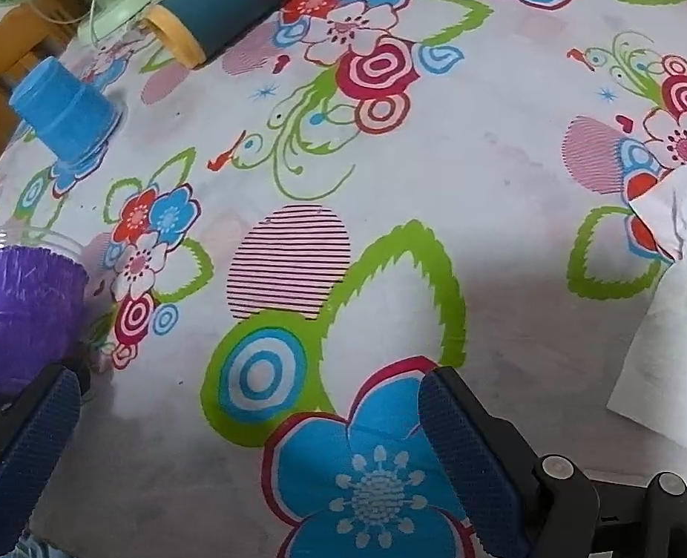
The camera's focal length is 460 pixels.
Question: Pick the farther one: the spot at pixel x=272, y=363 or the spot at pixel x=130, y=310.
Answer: The spot at pixel x=130, y=310.

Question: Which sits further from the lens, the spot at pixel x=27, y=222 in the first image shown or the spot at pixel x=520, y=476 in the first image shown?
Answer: The spot at pixel x=27, y=222 in the first image shown.

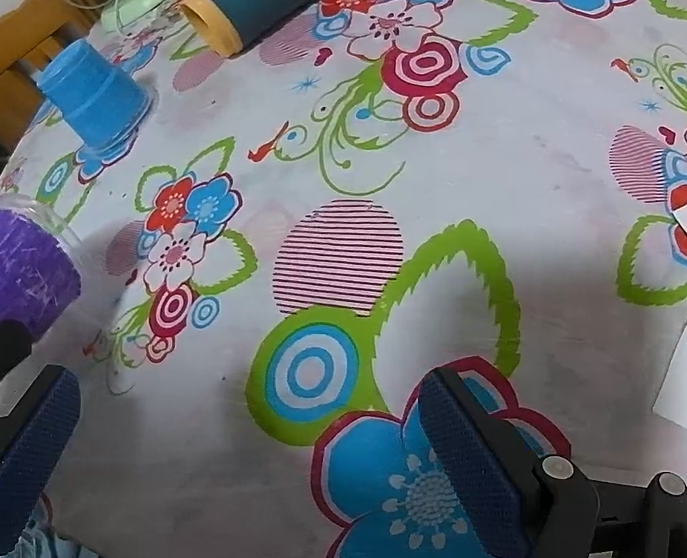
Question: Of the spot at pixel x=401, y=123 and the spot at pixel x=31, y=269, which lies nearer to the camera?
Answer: The spot at pixel x=31, y=269.

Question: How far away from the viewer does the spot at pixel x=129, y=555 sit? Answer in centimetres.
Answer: ~15.3 centimeters.

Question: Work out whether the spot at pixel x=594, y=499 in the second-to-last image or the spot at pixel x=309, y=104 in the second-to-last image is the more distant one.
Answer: The spot at pixel x=309, y=104 in the second-to-last image.

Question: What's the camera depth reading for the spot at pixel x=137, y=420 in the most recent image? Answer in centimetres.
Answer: ~18.6 centimeters.

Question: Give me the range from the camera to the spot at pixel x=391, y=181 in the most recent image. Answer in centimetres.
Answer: ~20.0 centimeters.

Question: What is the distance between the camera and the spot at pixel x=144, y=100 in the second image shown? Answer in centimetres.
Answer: ~31.3 centimeters.

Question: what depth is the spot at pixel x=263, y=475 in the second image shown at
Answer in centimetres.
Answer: ~15.6 centimeters.

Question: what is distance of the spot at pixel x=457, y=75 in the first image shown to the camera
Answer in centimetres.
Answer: ~20.7 centimeters.

